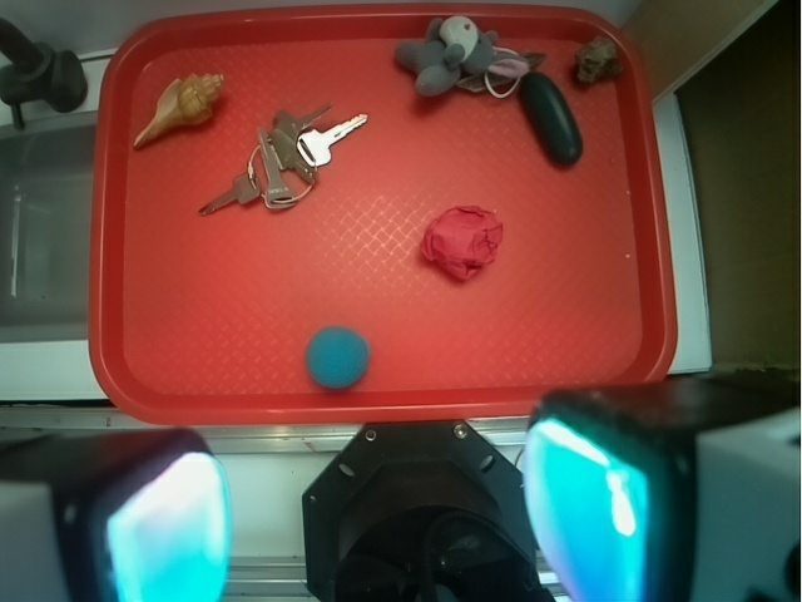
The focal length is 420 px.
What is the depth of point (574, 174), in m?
0.30
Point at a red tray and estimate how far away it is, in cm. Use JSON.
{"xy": [376, 289], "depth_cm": 29.2}
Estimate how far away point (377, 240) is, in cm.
29.5
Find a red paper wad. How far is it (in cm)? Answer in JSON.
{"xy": [463, 240], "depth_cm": 25.5}
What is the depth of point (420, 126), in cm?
30.0
